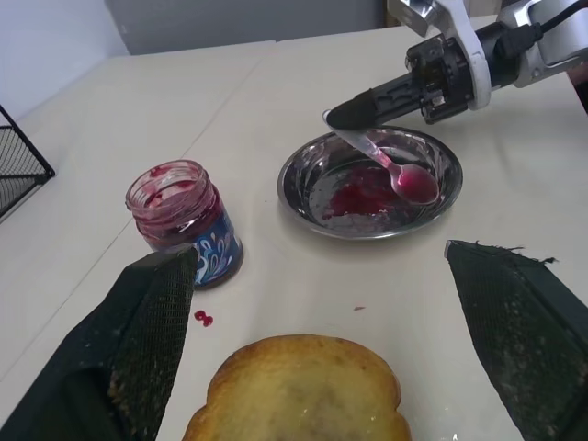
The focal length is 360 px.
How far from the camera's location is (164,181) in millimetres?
238

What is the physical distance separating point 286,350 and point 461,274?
126 millimetres

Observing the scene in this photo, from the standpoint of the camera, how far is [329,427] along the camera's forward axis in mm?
166

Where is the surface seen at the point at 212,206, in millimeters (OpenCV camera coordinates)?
(-51, -12, 231)

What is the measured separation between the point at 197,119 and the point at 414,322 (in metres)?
0.375

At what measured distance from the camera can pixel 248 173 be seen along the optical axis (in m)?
0.356

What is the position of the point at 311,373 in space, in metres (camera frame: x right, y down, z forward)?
(0.010, 0.075, 0.185)

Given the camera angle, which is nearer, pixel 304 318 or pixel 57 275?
pixel 304 318

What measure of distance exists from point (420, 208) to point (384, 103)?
3.35 inches

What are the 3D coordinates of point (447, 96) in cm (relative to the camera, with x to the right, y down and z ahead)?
(11.3, -9.5, 26.4)

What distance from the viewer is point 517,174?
284 millimetres

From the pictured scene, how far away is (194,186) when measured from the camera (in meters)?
0.219

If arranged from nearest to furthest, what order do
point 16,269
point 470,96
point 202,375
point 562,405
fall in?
point 562,405, point 202,375, point 470,96, point 16,269

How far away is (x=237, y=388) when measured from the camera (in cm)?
18.7

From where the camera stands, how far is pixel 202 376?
21.5 cm

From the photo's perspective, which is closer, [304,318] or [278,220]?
[304,318]

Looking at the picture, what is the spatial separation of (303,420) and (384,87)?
232 mm

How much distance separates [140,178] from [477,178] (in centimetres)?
25.1

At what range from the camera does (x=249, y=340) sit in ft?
0.739

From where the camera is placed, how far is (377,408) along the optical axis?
0.549 feet

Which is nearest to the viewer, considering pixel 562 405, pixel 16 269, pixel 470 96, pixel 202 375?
pixel 562 405

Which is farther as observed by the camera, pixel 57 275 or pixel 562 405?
pixel 57 275

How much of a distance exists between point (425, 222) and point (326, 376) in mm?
118
